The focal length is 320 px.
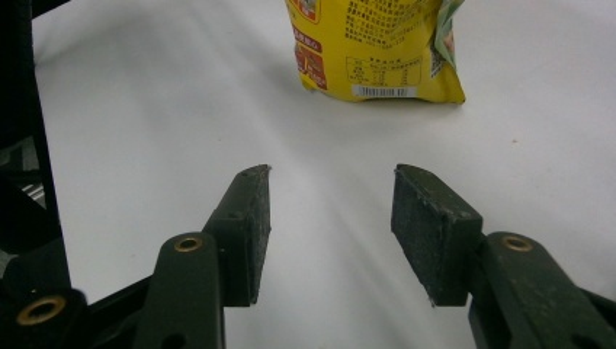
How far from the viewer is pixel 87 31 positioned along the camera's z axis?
303mm

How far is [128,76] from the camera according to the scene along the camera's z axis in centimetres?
25.6

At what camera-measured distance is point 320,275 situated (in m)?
0.147

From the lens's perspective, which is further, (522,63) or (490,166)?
(522,63)

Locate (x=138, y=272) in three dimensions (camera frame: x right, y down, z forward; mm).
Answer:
(-89, 52, 166)

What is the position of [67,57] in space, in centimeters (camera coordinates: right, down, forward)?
(-22.0, -10.9, 28.8)

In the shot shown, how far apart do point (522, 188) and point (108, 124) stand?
267 mm

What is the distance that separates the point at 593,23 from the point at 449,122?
4.51 inches

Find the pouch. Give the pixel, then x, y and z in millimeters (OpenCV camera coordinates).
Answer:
(374,48), at (30, -56, 140)

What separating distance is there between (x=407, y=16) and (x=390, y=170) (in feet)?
0.244

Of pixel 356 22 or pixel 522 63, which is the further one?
pixel 522 63

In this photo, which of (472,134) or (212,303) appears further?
(472,134)

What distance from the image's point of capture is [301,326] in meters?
0.137

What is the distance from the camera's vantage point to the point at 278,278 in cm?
15.0

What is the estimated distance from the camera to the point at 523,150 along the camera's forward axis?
0.159 metres

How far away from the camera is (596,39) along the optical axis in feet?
0.606

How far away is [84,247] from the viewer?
0.181 meters

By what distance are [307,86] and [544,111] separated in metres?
0.133
